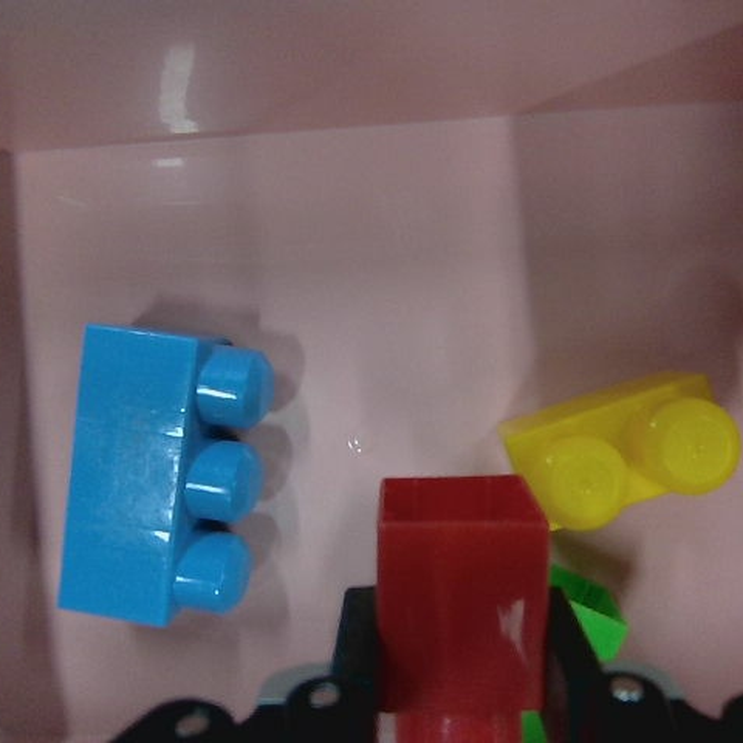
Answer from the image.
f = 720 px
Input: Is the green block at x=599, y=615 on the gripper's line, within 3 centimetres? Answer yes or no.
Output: no
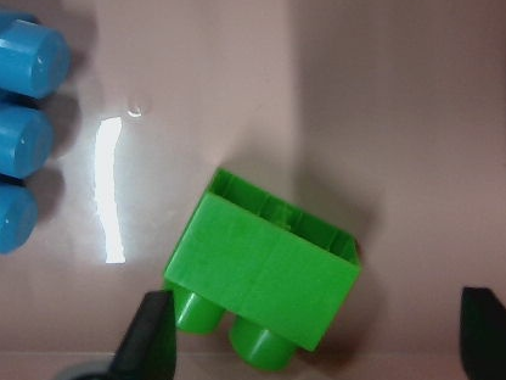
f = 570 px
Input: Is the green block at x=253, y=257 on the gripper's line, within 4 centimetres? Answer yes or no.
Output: yes
